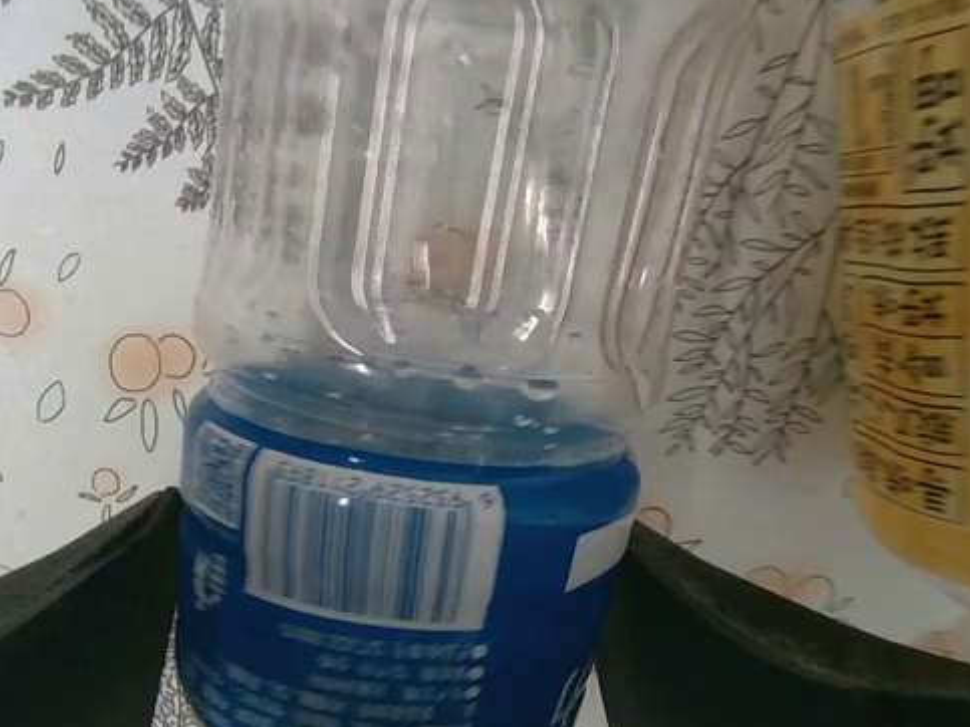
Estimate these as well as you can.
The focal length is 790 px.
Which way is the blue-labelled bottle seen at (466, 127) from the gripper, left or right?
Right.
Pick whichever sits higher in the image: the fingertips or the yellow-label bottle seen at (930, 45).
The yellow-label bottle seen at (930, 45).
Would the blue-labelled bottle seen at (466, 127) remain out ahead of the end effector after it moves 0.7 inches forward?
Yes.
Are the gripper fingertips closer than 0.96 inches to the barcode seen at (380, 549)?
No.
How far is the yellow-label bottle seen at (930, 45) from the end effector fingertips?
108 millimeters.
